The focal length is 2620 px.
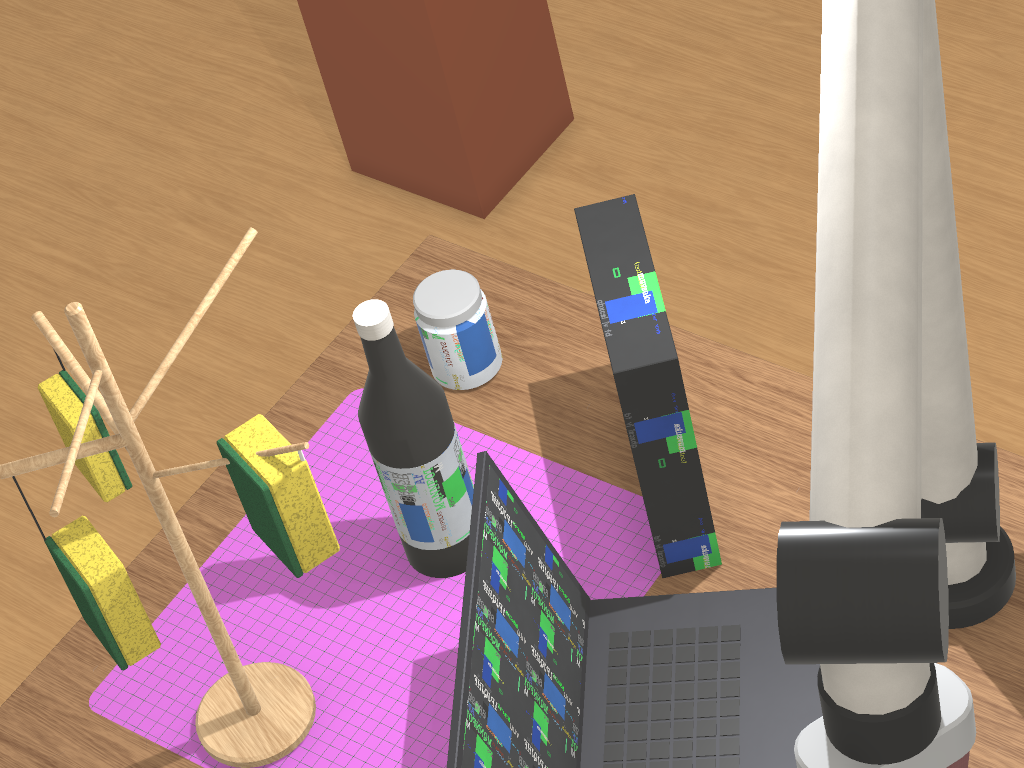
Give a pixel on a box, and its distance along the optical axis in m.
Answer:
[649,385], 2.093 m

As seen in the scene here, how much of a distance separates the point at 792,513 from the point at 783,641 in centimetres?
85.2

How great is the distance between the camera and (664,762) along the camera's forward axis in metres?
2.12

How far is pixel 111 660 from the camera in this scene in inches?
91.56

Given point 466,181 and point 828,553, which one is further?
point 466,181

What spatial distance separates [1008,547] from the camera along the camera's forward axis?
2177mm

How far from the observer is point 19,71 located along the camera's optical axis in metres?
4.32

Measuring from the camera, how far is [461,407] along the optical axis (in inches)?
96.51

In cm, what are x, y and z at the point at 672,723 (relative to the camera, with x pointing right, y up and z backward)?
(13.2, -27.8, -215.0)

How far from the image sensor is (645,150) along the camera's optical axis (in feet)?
12.80

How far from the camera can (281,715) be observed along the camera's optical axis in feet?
7.32

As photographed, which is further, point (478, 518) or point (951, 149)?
point (951, 149)

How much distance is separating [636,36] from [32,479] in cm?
116.9

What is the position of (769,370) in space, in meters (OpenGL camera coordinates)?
(0.236, 0.012, -2.409)

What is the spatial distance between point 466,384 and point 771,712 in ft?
1.59

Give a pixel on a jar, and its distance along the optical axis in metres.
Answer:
[456,330], 2.402 metres

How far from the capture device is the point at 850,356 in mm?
1501

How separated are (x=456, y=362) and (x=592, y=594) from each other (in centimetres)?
28.4

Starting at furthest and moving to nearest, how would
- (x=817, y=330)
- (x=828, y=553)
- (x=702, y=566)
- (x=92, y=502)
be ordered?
(x=92, y=502) > (x=702, y=566) > (x=817, y=330) > (x=828, y=553)
